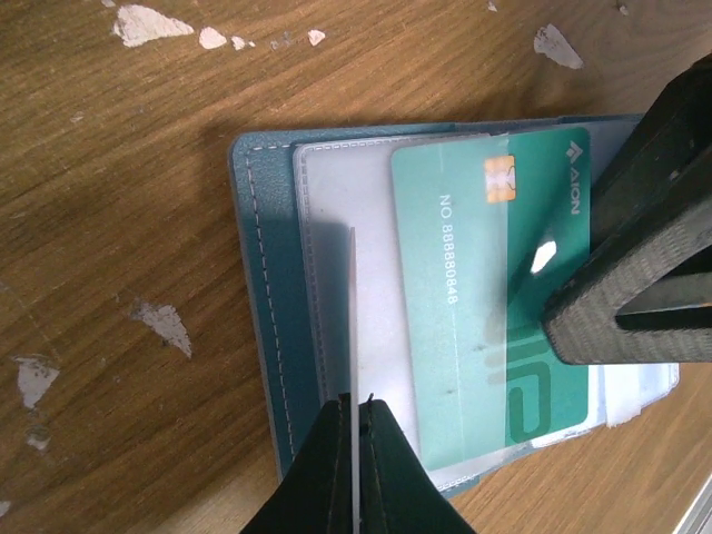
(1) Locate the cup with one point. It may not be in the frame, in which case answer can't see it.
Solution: can't see it
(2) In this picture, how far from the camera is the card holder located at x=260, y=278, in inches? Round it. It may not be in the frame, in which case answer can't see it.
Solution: 4 inches
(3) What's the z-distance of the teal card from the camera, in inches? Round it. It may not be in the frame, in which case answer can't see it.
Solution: 4 inches
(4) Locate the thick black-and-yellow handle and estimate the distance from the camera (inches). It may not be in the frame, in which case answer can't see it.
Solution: can't see it
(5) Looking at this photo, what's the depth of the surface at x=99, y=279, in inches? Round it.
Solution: 3 inches
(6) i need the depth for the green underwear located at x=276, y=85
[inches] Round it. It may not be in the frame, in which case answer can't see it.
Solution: can't see it
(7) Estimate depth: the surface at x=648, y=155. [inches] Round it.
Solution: 5 inches
